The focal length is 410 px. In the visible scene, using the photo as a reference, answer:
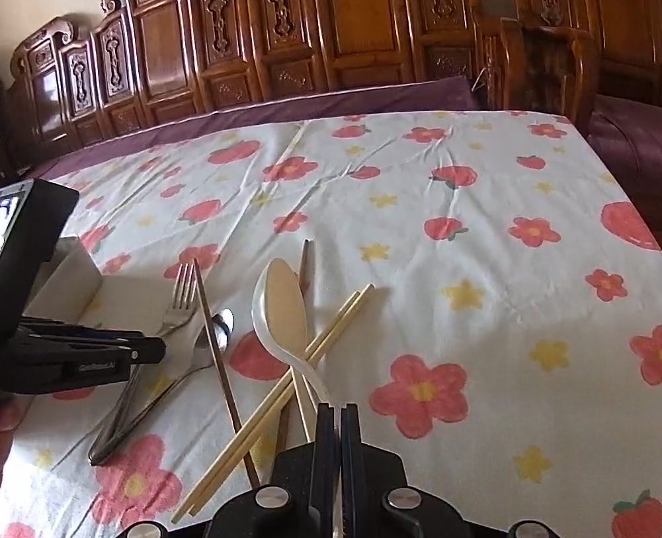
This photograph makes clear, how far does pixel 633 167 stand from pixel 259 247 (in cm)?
65.9

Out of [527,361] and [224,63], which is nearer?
[527,361]

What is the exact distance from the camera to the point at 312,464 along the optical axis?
9.1cm

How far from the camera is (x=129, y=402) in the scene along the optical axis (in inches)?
9.80

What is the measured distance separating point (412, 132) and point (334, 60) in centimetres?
77.1

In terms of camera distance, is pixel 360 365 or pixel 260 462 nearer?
pixel 260 462

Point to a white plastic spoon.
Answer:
[281,311]

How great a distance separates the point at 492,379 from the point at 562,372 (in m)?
0.046

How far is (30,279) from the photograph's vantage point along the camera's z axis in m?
0.152

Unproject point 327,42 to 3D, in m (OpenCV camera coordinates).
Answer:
(-0.012, -0.695, 1.108)

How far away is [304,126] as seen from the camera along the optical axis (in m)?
0.603

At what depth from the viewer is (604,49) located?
87.6 cm

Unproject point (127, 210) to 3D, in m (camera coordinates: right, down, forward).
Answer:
(-0.274, -0.085, 0.502)

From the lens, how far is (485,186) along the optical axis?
1.257ft

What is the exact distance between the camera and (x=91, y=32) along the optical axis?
48.89 inches

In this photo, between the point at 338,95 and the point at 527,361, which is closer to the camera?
the point at 527,361

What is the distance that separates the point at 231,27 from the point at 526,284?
128.3cm

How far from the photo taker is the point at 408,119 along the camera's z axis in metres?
0.557
